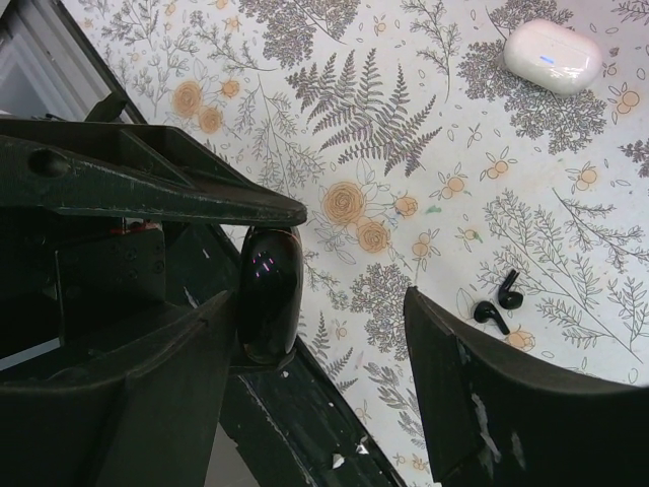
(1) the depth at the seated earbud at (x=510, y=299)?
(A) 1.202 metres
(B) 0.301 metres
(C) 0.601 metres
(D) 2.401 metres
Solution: B
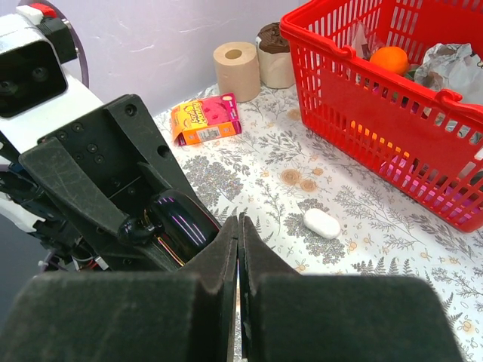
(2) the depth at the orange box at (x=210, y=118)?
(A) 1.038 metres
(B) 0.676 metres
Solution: B
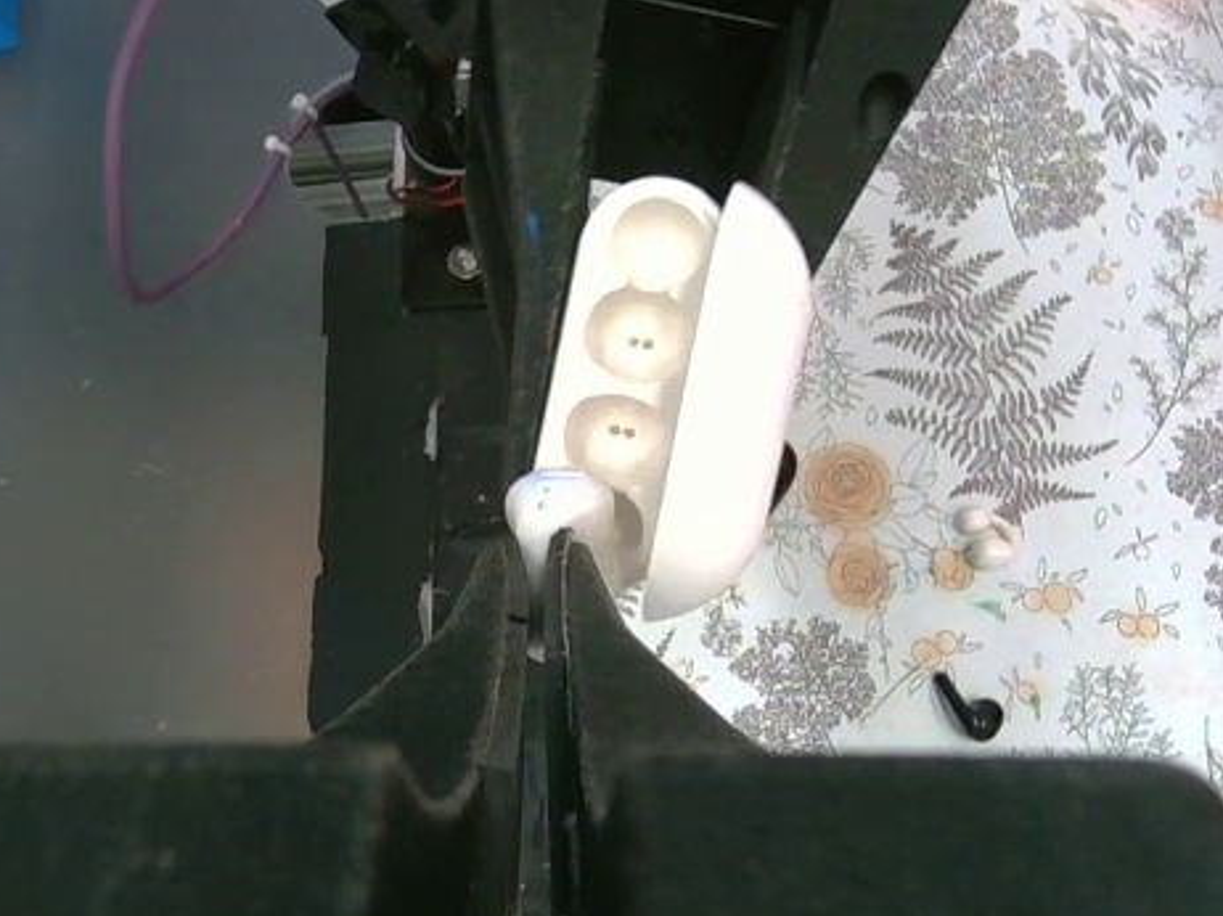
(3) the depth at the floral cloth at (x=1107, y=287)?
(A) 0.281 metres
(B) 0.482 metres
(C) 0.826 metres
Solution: B
